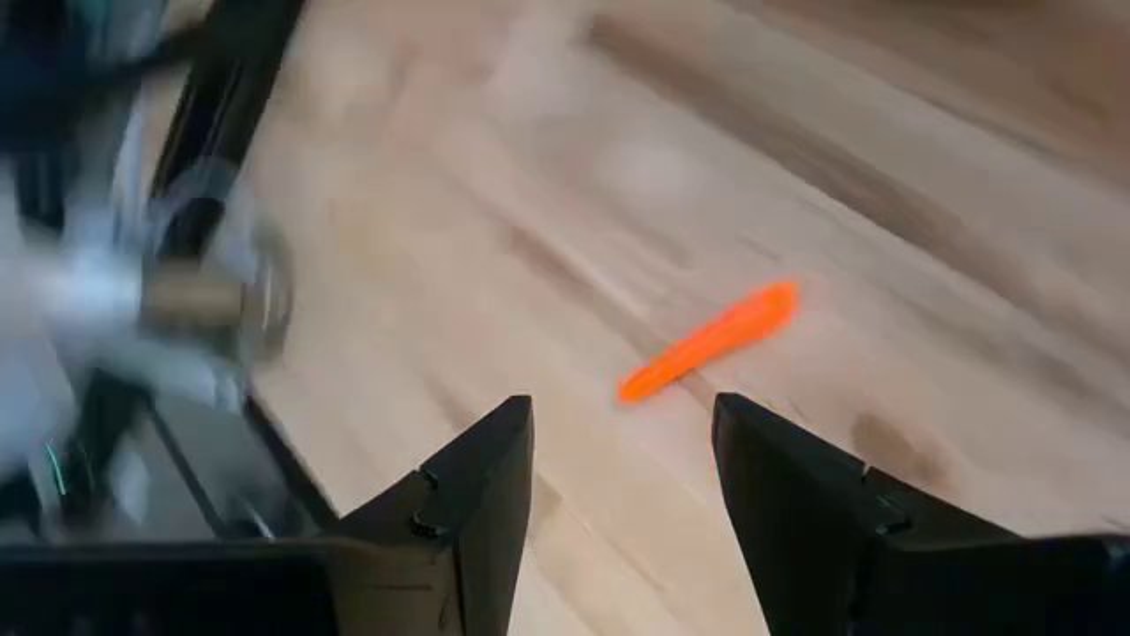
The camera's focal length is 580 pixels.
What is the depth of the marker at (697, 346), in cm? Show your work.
Physical size ≈ 8.7 cm
Edges: (618, 387), (799, 295)
Apparent size = √((799 - 618)² + (387 - 295)²) = 203 px
Depth = focal length × physical size / apparent size = 580 × 8.7 / 203 = 24.9 cm
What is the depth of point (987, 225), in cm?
19.1
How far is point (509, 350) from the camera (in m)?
0.297
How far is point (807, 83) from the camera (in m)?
0.220
